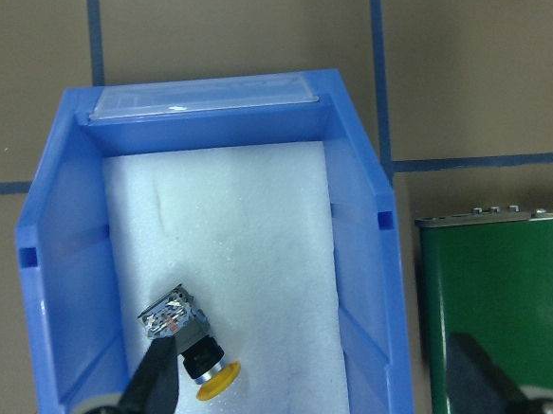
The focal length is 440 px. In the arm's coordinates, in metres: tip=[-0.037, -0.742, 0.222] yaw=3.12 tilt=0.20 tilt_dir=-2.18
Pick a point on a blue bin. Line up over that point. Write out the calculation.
Blue bin: at (64, 243)
Where the gripper would land: (266, 273)
Error right in the picture ≈ -0.125 m
Error up in the picture ≈ 0.032 m
Picture right, in the arm's axes = (cos(yaw), sin(yaw)) = (cos(3.12), sin(3.12)) = (-1.000, 0.022)
Picture up, in the arm's axes = (-sin(yaw), cos(yaw)) = (-0.022, -1.000)
Move = error right · picture right + error up · picture up = -0.125 · (-1.000, 0.022) + 0.032 · (-0.022, -1.000) = (0.124, -0.035) m
Target = tip + move = (-0.037, -0.742) + (0.124, -0.035) = (0.087, -0.777) m
Distance to move = √(0.124² + (-0.035)²) = 0.129 m
Lined up before the move (within 0.02 m)? 0.129 ≥ 0.02, so no
